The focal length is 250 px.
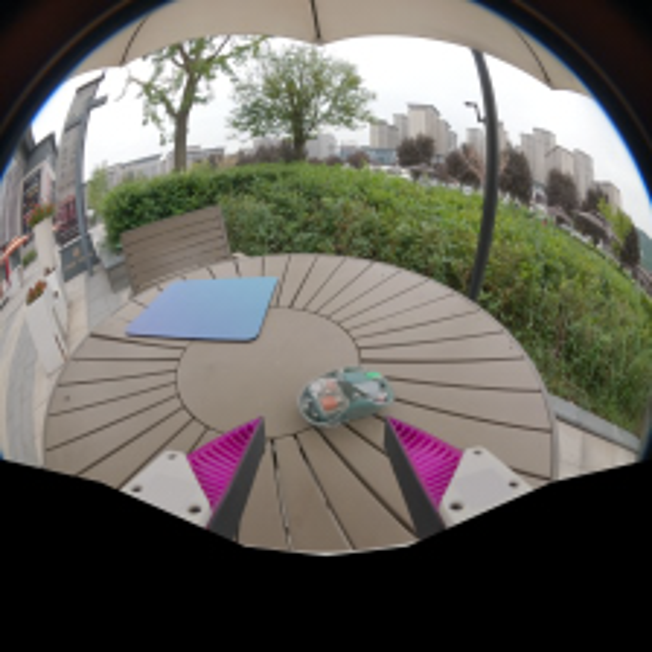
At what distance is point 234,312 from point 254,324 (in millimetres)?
54

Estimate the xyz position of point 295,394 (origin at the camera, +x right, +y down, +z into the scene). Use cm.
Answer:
(-3.4, 7.6, 27.3)

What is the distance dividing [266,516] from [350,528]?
0.068 m

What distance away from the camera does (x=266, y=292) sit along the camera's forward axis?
18.05 inches

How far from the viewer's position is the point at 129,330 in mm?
352

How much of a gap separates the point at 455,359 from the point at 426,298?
0.576ft

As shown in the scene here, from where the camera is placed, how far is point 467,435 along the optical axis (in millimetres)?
220

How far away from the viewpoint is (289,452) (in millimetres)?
214

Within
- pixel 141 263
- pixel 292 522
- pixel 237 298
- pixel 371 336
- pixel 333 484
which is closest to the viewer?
pixel 292 522

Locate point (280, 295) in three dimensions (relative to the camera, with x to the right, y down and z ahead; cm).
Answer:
(-8.3, -5.5, 46.1)

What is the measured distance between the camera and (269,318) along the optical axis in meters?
0.399

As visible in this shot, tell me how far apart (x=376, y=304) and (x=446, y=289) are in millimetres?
184

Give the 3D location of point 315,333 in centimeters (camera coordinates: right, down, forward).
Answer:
(-1.5, 1.2, 36.8)

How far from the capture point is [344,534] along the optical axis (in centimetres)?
15.0

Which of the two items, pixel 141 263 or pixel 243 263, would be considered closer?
pixel 243 263

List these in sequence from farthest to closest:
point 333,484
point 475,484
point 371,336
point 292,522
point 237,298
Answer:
1. point 237,298
2. point 371,336
3. point 333,484
4. point 292,522
5. point 475,484

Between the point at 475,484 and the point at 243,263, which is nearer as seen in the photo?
the point at 475,484

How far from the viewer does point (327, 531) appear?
0.492ft

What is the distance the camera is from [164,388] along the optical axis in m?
0.264

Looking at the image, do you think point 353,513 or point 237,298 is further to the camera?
point 237,298

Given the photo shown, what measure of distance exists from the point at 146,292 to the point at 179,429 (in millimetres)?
411

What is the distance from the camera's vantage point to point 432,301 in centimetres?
45.5

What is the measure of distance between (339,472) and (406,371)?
0.513 ft
